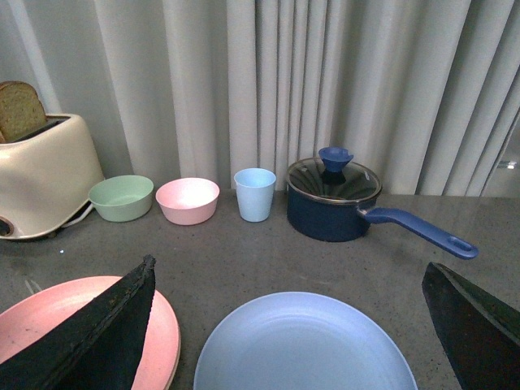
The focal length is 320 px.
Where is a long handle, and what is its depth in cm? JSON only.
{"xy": [452, 244], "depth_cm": 41.6}
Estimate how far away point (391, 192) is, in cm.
72.9
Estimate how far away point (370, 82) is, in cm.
60.4
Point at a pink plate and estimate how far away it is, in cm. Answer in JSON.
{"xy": [24, 322], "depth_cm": 37.7}
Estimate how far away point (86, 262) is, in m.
0.50
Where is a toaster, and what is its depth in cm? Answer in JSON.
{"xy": [49, 168], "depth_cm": 53.4}
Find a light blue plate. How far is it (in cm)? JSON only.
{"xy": [286, 340], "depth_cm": 38.6}
